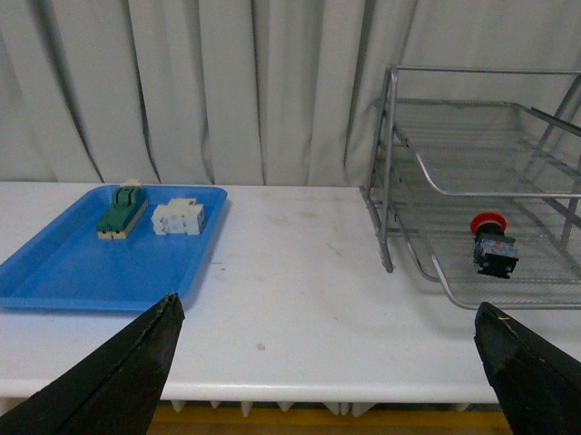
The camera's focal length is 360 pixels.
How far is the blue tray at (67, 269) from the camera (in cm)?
52.2
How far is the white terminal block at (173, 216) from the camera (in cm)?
57.5
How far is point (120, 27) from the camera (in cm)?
59.7
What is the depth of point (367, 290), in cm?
49.7
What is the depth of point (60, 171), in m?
0.758
